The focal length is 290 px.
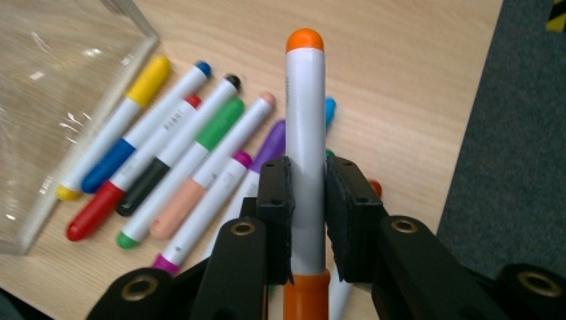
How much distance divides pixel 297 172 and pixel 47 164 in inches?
9.03

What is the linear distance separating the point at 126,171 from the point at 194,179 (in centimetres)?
5.1

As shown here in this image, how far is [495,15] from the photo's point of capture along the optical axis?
258 millimetres

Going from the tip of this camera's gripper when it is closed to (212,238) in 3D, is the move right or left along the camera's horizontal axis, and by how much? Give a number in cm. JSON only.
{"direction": "left", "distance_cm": 5.8}

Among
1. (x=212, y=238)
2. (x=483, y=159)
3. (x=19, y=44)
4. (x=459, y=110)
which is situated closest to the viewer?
(x=212, y=238)

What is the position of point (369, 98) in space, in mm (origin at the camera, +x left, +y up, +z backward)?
(-71, 51, -237)

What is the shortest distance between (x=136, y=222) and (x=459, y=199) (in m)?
0.88

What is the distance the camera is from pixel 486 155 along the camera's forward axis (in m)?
0.87

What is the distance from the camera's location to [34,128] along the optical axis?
0.791 ft

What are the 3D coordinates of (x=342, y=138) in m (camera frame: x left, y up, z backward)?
(-0.047, 0.017, -0.227)

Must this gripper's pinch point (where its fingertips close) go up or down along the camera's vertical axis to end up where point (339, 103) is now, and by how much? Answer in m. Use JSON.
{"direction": "up", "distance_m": 0.053}

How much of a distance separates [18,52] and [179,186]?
0.22 metres

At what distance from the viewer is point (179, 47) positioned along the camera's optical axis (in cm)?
26.1

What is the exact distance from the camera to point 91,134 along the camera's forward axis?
0.23 metres

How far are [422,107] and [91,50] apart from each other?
296 mm

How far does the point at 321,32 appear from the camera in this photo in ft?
0.85

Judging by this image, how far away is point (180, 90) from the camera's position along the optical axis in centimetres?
23.2

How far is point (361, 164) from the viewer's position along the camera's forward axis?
220 millimetres

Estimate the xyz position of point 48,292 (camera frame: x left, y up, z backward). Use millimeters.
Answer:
(163, -93, -201)

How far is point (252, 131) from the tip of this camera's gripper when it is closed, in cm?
12.0

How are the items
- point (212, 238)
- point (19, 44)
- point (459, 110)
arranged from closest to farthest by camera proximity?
point (212, 238) → point (459, 110) → point (19, 44)

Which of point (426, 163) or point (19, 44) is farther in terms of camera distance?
point (19, 44)

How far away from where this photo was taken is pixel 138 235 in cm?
19.8

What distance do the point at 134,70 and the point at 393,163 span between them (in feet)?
0.75

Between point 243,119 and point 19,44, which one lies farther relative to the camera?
point 19,44

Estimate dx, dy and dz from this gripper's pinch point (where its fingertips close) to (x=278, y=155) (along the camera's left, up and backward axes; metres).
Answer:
(0.012, 0.010, -0.102)
